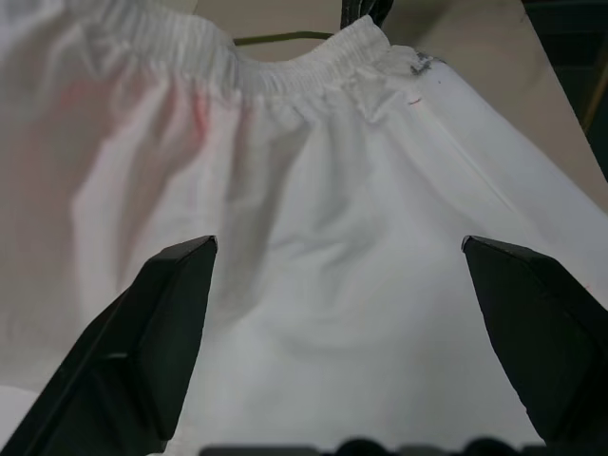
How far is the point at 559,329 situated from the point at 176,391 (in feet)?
0.239

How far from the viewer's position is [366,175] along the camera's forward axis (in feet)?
0.820

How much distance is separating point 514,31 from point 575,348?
0.349 meters

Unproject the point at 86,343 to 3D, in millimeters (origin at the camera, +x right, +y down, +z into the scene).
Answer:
(-36, 19, 61)

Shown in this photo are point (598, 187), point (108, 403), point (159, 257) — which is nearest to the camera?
point (108, 403)

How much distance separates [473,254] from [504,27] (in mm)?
322

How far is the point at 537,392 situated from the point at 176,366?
0.071 meters

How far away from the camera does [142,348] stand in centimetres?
6.0

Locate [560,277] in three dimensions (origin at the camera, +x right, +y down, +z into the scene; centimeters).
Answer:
(5.0, 1.0, 7.3)

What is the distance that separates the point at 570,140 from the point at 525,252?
0.710ft

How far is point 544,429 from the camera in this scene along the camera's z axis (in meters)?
0.070

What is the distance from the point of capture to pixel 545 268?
7.6 centimetres

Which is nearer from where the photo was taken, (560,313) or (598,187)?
(560,313)

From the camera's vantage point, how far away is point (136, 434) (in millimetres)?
65

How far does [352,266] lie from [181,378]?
0.161 m

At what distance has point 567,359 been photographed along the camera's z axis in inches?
2.55

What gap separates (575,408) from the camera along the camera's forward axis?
6.3cm

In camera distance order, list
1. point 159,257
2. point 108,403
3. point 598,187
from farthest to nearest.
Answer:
point 598,187, point 159,257, point 108,403

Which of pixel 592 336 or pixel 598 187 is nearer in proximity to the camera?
pixel 592 336

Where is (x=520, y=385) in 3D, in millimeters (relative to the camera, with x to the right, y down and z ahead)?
(46, 33, 78)

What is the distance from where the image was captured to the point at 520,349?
0.078 m

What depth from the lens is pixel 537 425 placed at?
72 millimetres
